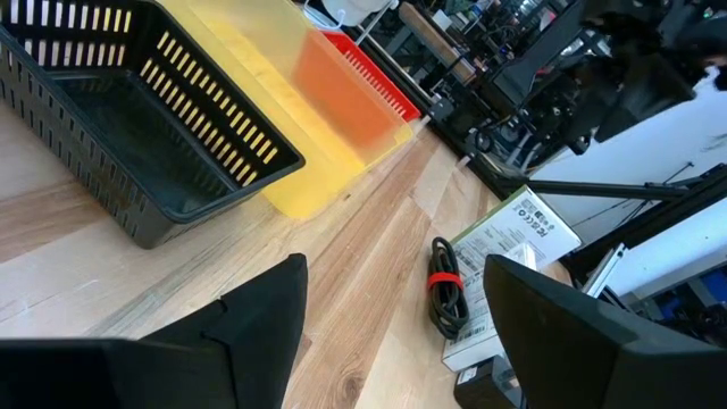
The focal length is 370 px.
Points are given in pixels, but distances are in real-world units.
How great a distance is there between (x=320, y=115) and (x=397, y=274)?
0.211 metres

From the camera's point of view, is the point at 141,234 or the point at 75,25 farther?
the point at 75,25

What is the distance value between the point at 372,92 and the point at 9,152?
12.10 inches

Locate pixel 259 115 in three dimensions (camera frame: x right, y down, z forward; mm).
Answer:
(-71, -62, 244)

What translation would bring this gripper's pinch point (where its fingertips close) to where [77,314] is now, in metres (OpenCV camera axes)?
(-0.138, 0.028, 0.052)

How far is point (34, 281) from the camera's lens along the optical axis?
15.9cm

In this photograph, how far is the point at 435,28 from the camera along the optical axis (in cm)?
182.4

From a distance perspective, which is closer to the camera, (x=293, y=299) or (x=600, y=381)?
(x=600, y=381)

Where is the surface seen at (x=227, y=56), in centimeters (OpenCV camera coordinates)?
(-9.4, -10.3, 24.8)

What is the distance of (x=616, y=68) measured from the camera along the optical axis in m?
0.379

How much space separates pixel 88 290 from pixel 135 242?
1.38 inches

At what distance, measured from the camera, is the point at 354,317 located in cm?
27.1

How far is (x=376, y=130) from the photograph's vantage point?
418mm

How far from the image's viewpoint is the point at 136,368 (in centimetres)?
3.9

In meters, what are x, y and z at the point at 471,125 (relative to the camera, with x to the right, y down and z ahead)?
(0.198, -0.156, 0.691)

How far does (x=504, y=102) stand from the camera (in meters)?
0.647

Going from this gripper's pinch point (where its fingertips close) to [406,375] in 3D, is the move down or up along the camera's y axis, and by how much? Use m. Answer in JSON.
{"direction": "down", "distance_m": 0.104}

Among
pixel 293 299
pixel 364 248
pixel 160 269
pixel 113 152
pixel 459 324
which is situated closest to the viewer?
pixel 293 299

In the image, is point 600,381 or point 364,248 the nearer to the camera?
point 600,381

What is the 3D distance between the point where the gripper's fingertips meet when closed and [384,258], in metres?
0.235

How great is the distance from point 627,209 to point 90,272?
2.618ft

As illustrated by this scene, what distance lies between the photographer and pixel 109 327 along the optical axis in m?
0.166

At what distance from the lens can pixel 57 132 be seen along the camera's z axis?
0.612ft

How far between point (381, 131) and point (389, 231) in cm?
11.7

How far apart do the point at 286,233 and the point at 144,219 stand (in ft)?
0.358

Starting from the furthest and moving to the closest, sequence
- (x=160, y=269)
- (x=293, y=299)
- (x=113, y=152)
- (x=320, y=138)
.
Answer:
(x=320, y=138) > (x=160, y=269) > (x=113, y=152) > (x=293, y=299)

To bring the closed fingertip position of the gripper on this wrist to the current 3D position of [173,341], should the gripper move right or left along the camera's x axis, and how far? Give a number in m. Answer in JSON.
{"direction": "left", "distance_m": 0.041}
